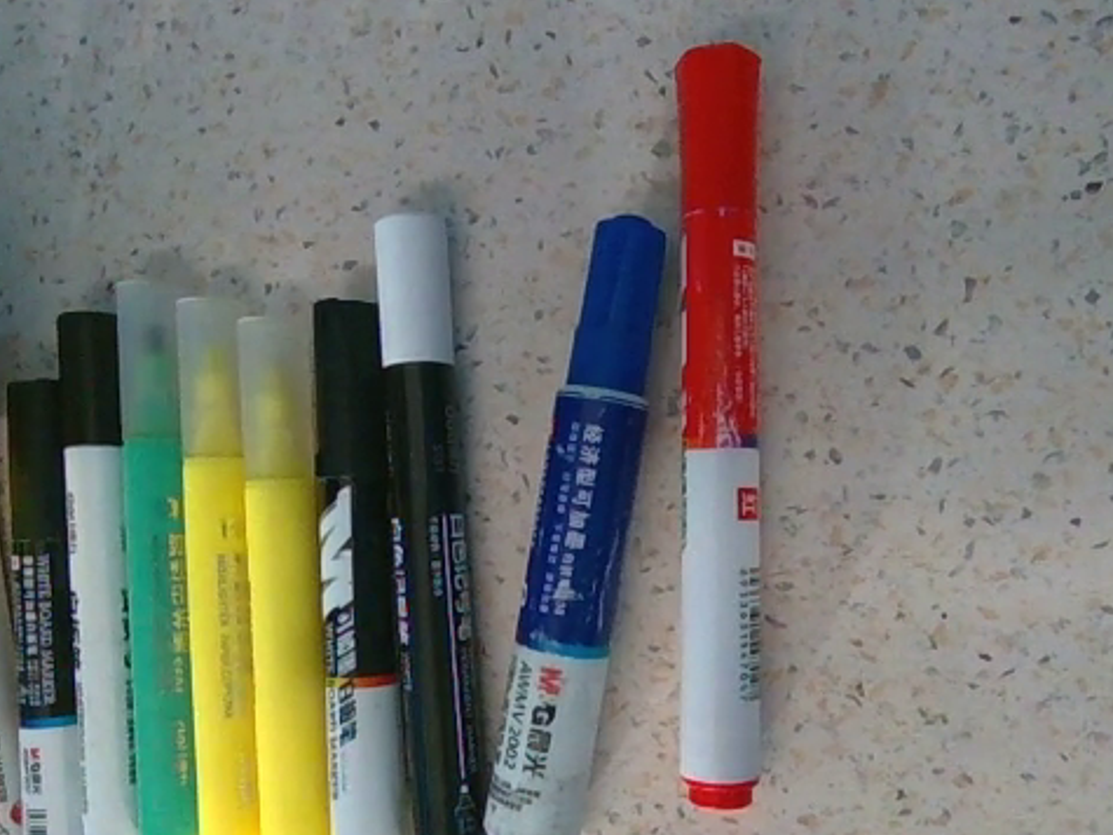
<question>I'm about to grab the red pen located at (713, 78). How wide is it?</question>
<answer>0.014 m.</answer>
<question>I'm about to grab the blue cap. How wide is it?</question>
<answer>0.014 m.</answer>
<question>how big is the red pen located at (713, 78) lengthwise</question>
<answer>0.144 m.</answer>
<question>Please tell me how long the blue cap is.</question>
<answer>0.033 m.</answer>
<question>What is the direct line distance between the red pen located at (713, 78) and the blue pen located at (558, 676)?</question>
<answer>0.117 m.</answer>
